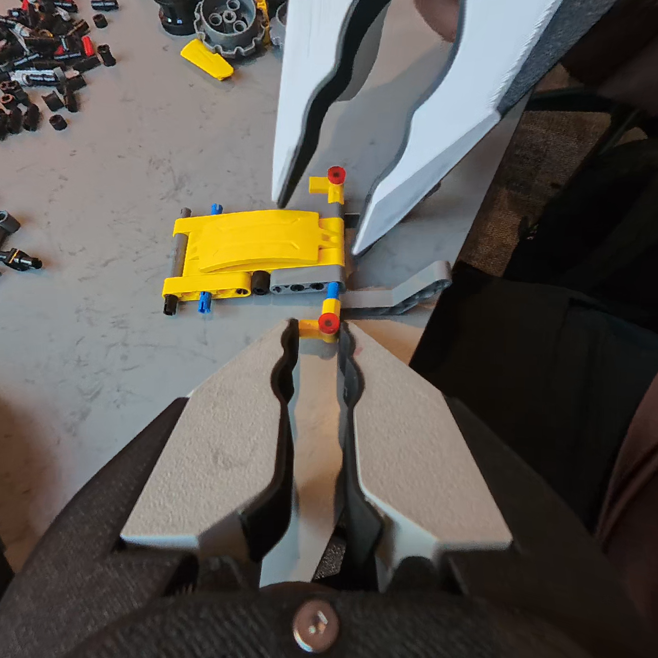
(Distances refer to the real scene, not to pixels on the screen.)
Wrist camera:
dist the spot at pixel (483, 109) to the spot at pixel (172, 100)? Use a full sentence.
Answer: Measured point to point, the spot at pixel (483, 109) and the spot at pixel (172, 100) are 18.0 cm apart.
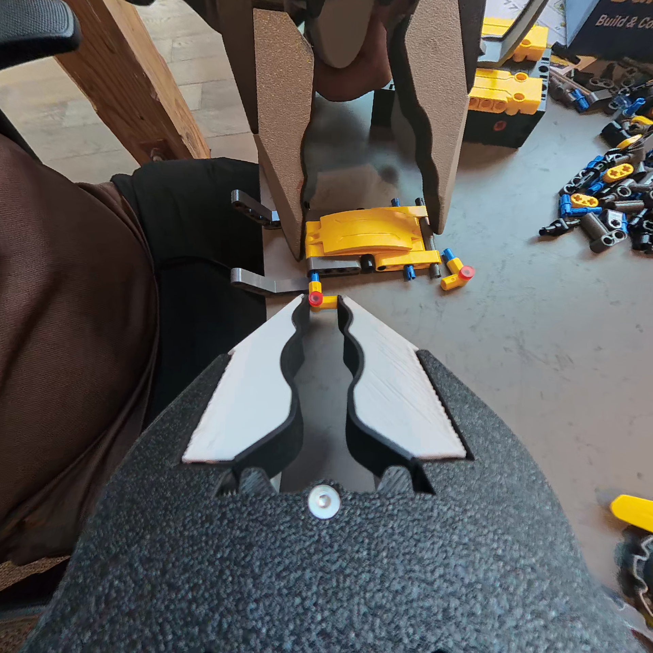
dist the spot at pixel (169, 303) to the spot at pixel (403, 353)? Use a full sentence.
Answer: Measured point to point, the spot at pixel (169, 303) and the spot at pixel (403, 353) are 25.8 cm apart.
